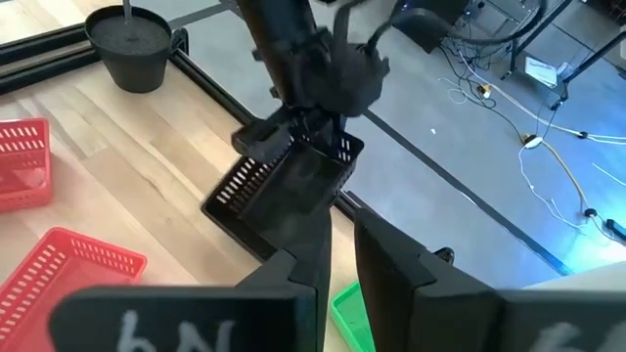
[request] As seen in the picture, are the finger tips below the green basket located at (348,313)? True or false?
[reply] false
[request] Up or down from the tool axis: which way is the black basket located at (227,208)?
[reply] down
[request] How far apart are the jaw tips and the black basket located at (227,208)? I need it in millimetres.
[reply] 354 millimetres
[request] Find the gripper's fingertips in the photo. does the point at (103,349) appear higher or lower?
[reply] lower
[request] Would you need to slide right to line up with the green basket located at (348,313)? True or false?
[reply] true
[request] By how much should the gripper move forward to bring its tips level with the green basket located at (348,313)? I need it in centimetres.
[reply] 25 centimetres
